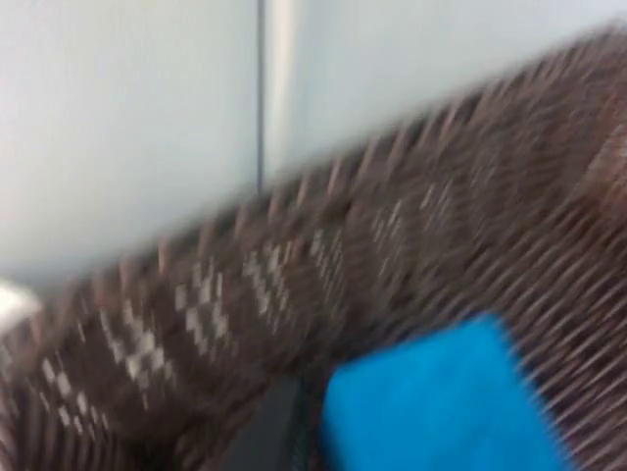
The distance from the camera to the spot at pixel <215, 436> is 20.5 centimeters.
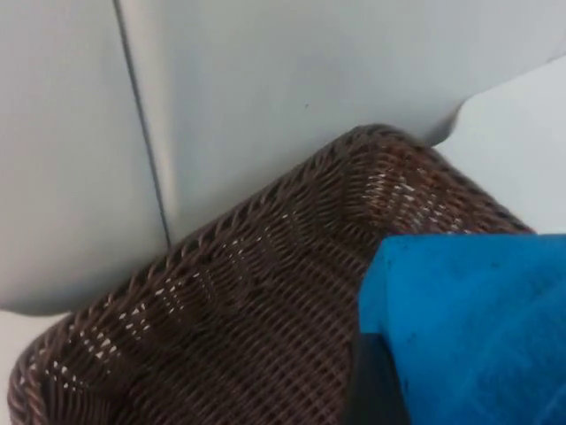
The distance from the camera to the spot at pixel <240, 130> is 34.8 centimeters.
